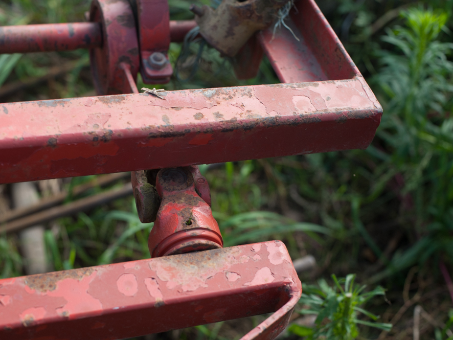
The actual distance between the corroded metal part at column 183, row 213 and the point at column 231, row 272 is close to 3.5 inches.
The distance between the lens and the corroded metal part at column 183, row 213 is 28.9 inches.
The estimated depth of the point at column 224, row 143 from the camera is 28.6 inches.
In camera coordinates, the point at column 129, row 162 has a depth of 28.2 inches.
